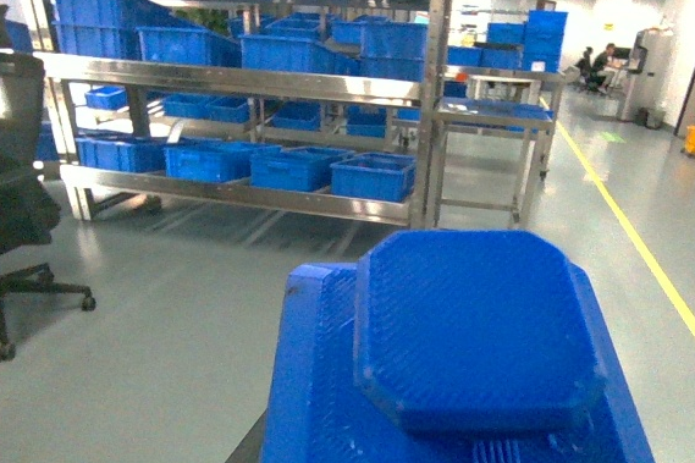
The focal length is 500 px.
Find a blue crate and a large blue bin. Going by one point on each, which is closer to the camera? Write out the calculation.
Blue crate: pixel (187, 45), depth: about 220.8 cm
Large blue bin: pixel (489, 459), depth: about 6.1 cm
Compare the depths: 6.1 < 220.8
Closer: large blue bin
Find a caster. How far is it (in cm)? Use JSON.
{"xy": [5, 353], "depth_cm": 170.4}
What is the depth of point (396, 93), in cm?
212.6
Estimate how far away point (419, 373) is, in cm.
5.9
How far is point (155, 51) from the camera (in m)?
2.246
